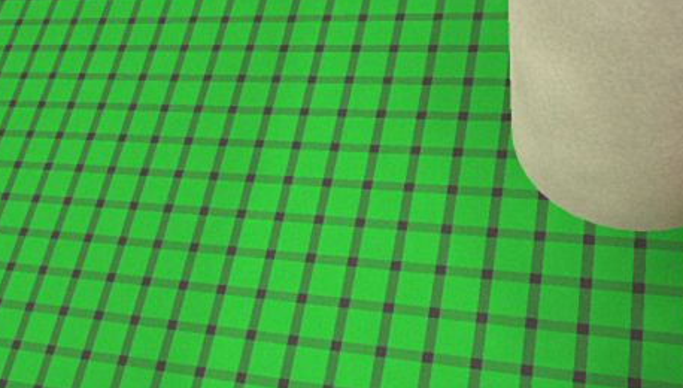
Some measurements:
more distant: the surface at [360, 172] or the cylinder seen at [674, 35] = the surface at [360, 172]
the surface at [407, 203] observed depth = 165 mm
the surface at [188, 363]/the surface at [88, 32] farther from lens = the surface at [88, 32]
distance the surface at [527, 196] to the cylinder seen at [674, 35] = 61 mm
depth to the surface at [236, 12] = 202 mm
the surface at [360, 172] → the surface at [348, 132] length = 11 mm
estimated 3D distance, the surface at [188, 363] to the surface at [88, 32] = 103 mm
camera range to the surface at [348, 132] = 177 mm
